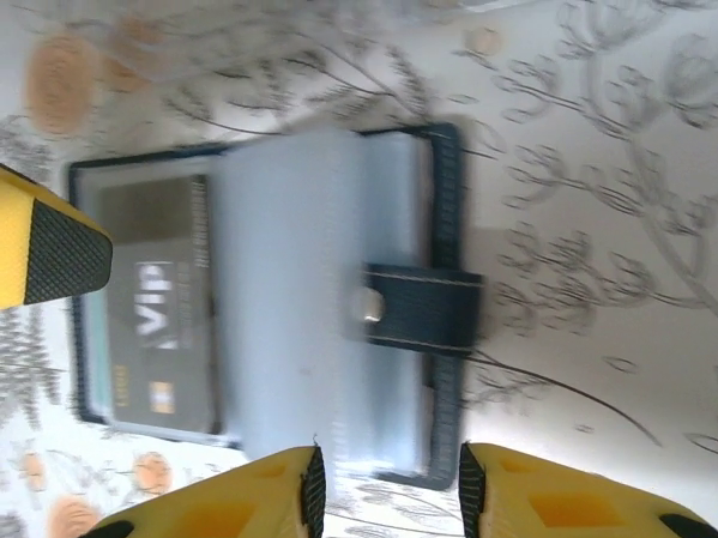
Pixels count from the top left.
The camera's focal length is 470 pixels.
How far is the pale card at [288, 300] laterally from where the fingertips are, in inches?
Approximately 1.2in left.

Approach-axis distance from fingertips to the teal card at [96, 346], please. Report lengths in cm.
Approximately 7.9cm.

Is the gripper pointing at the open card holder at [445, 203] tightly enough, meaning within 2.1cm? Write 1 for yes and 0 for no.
0

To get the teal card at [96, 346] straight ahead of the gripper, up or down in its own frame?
Go down.

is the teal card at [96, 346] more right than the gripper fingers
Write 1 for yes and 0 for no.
0

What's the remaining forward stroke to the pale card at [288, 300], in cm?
Something like 5.5cm.

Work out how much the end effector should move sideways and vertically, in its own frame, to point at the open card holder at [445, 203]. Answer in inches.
It's 0.6in right and 1.5in up.

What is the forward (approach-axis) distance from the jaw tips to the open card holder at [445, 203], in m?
About 0.058m, forward only.

